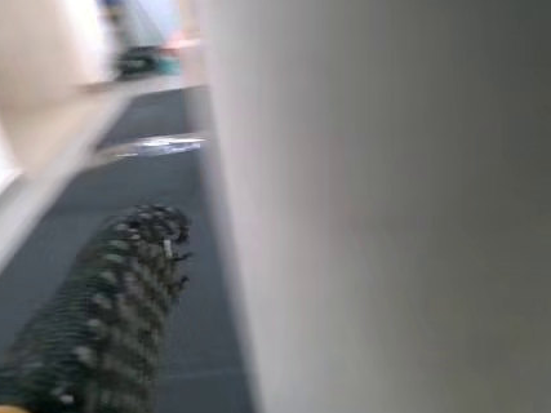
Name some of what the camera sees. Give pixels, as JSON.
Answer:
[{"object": "leg", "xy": [430, 208]}]

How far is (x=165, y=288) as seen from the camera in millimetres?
84

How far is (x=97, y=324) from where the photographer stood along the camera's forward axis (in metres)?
0.066

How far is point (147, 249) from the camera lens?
3.02 inches

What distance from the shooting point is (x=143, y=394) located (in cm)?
6.8

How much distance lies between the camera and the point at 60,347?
6.4 centimetres
